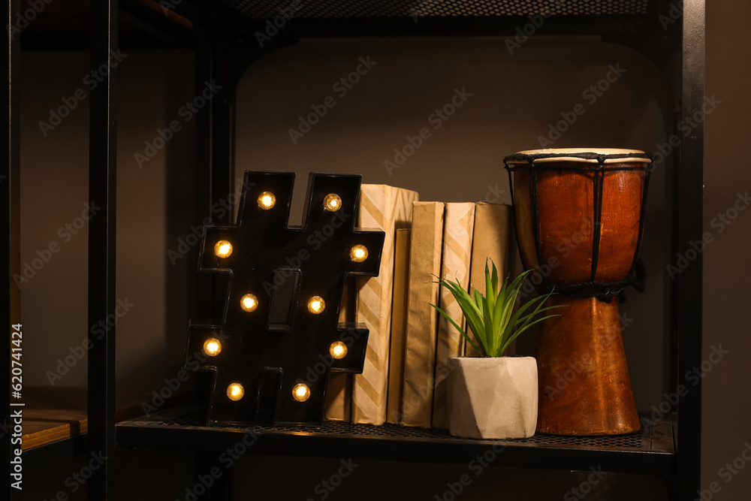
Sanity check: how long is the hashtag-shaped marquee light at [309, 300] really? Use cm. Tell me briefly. I'd guess 24.0cm.
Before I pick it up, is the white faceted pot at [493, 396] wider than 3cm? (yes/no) yes
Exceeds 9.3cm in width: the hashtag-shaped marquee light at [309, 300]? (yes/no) yes
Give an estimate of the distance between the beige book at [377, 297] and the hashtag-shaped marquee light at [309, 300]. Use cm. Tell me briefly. ~6.6cm
